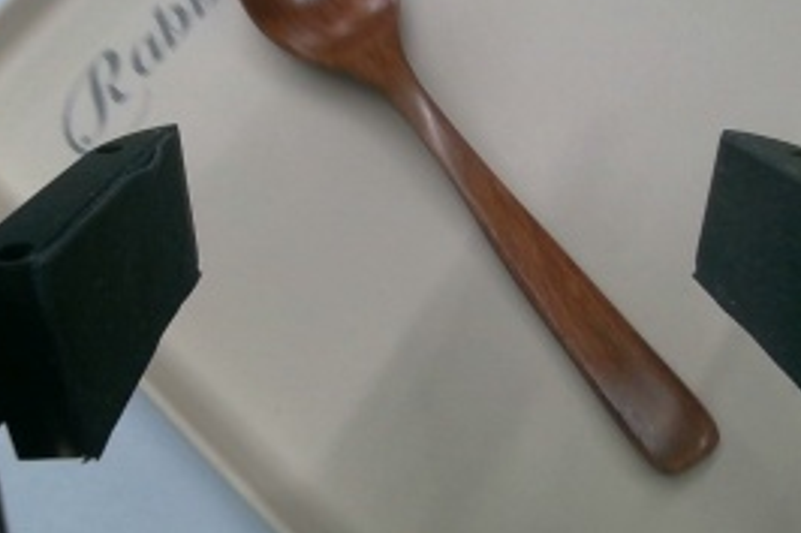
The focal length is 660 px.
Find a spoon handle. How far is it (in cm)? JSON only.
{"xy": [654, 405], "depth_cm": 13.1}
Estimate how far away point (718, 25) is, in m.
0.165
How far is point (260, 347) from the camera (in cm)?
15.9
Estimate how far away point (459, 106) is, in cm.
17.2
